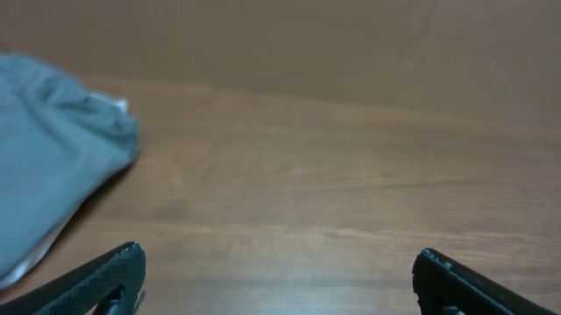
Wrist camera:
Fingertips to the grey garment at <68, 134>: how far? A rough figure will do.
The distance separating the grey garment at <68, 134> from the fingertips is 34 cm.
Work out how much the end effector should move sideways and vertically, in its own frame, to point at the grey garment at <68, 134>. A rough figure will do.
The in-plane displacement from the gripper axis to the grey garment at <68, 134> amounts to 25 cm left and 5 cm down.
